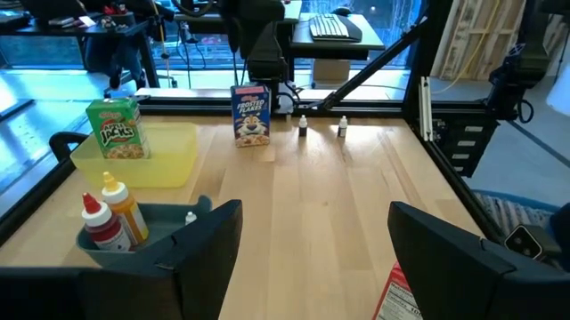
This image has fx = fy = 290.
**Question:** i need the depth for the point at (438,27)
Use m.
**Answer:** 0.614 m

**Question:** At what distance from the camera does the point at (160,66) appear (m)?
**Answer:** 2.536 m

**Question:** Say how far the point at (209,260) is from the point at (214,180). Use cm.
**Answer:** 47.1 cm

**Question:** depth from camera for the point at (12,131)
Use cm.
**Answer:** 232.7 cm

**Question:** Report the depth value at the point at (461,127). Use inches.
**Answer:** 29.3 in

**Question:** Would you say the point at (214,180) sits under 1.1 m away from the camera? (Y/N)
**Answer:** Y

